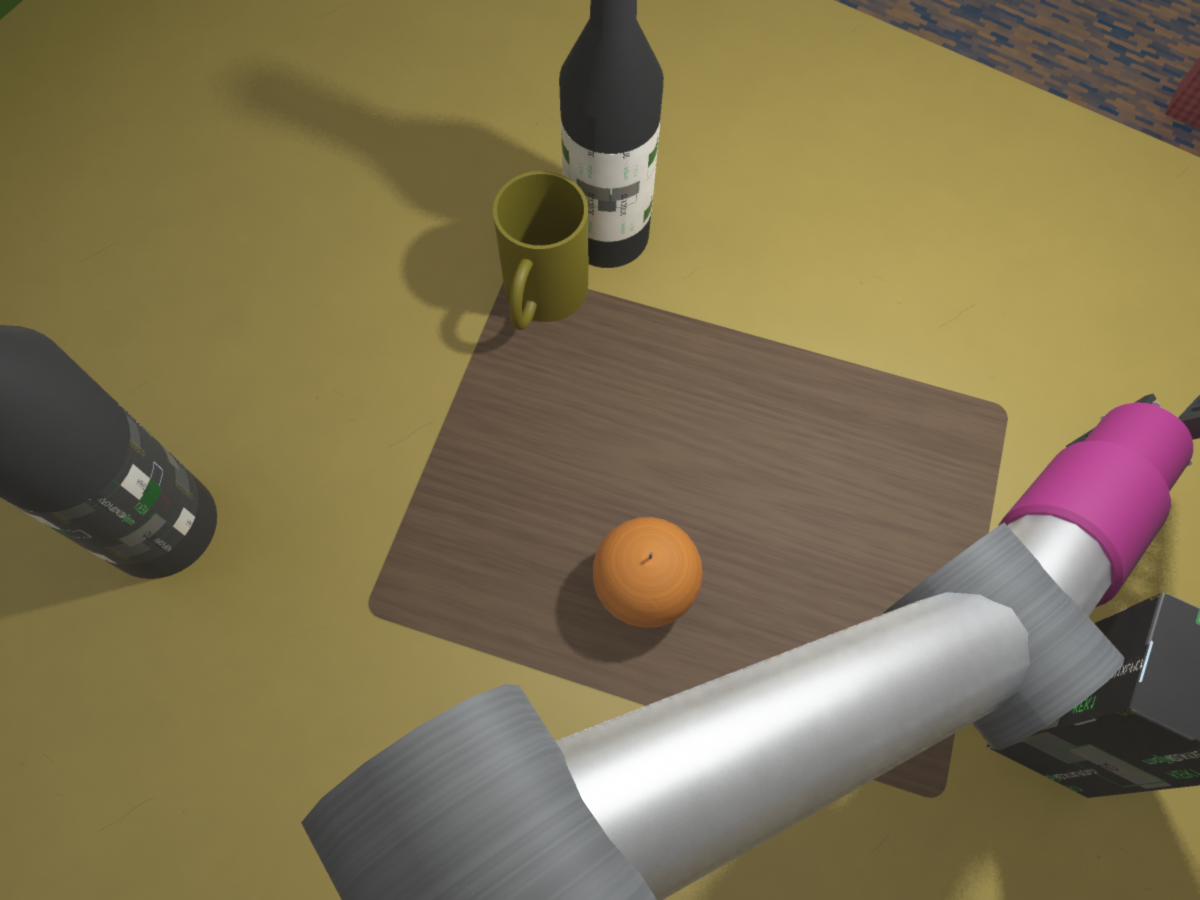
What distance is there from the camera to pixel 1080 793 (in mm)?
677

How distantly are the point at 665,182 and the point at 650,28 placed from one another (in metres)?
0.191

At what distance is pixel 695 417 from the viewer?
2.595 ft

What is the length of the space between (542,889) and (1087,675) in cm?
31.4

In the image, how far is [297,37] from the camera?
95.0cm

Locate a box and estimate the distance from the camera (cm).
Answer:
[1131, 710], 50.8 cm

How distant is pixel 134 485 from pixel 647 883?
0.468 metres

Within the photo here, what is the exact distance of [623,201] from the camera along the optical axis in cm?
76.4

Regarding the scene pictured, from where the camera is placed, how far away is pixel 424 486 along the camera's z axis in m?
0.765

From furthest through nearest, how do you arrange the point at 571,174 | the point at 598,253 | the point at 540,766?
the point at 598,253 → the point at 571,174 → the point at 540,766

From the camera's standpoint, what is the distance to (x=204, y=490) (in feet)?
2.432

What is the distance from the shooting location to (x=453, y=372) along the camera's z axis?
80.6cm

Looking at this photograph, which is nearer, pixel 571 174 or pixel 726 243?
pixel 571 174

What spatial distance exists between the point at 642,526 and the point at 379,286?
337mm

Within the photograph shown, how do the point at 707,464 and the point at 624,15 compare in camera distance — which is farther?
the point at 707,464

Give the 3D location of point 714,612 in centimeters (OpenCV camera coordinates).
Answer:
(8.7, 12.4, 72.7)

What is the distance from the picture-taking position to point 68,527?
0.617 m

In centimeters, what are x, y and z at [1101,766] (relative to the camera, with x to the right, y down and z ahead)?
(31.9, 20.1, 60.7)
